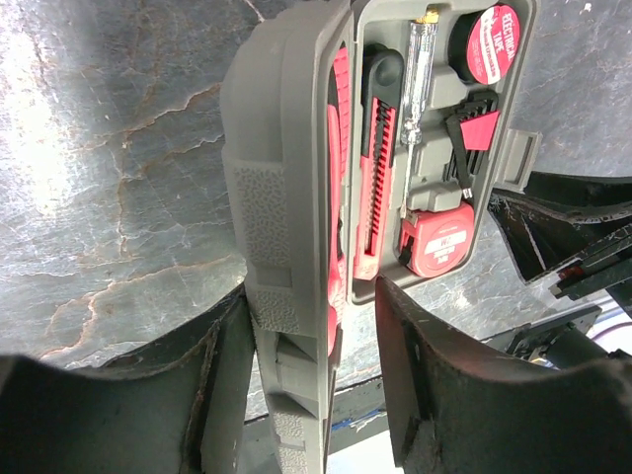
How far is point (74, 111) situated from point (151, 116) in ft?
0.102

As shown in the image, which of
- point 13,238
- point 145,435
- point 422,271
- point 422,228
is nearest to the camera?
point 145,435

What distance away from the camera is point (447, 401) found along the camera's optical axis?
6.5 centimetres

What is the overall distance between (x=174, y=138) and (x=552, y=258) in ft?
0.840

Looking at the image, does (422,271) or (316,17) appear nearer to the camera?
(316,17)

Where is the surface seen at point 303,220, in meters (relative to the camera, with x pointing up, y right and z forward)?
(0.005, -0.005, 0.100)

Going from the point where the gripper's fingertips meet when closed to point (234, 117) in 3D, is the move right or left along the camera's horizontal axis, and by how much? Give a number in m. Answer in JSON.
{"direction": "left", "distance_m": 0.018}

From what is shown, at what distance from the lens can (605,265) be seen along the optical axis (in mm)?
240

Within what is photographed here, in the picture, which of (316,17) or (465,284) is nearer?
(316,17)

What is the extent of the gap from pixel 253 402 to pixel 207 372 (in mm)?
282

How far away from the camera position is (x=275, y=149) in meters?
0.092

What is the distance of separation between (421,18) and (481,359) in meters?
0.183

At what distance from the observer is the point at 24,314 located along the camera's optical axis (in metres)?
0.203

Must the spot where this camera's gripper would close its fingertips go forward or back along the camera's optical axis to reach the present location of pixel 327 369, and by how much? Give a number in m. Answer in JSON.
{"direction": "back", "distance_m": 0.018}

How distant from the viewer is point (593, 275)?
0.806 feet

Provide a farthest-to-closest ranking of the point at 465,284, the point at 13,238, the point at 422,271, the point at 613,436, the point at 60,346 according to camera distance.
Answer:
the point at 465,284 → the point at 422,271 → the point at 60,346 → the point at 13,238 → the point at 613,436

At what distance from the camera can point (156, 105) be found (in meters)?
0.179

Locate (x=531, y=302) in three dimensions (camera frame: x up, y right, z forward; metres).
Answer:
(-0.082, 0.267, 0.489)

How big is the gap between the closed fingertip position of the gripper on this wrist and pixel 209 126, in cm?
10.4

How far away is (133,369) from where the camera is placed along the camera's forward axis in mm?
65

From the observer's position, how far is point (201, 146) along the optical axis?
199 millimetres

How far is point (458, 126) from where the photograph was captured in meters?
0.248

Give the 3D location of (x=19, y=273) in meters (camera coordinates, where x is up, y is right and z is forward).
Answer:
(-0.017, -0.151, 0.191)

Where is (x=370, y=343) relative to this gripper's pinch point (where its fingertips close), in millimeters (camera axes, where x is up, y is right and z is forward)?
(-81, 49, 220)

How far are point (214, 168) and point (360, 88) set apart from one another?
0.087 m

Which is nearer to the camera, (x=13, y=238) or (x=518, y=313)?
(x=13, y=238)

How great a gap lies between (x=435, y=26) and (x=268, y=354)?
0.186 metres
